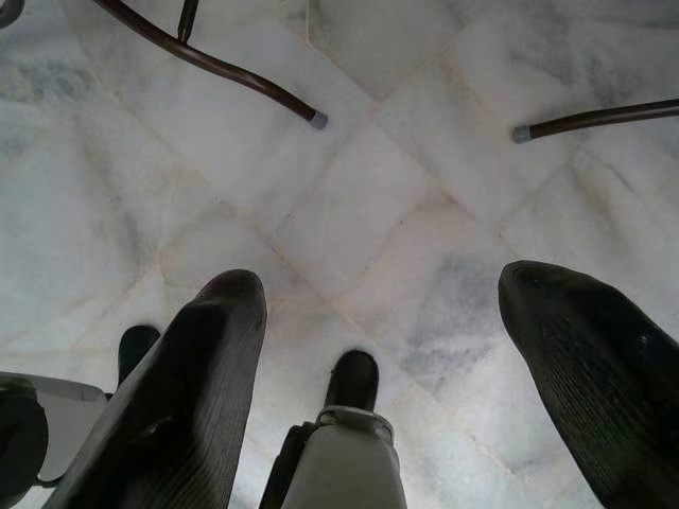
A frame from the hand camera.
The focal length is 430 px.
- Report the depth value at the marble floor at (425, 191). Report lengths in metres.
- 0.68 m
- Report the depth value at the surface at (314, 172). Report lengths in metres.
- 0.70 m
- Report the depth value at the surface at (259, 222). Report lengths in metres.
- 0.69 m
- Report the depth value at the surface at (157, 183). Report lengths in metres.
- 0.70 m
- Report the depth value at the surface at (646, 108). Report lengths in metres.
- 0.57 m
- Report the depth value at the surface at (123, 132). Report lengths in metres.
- 0.71 m
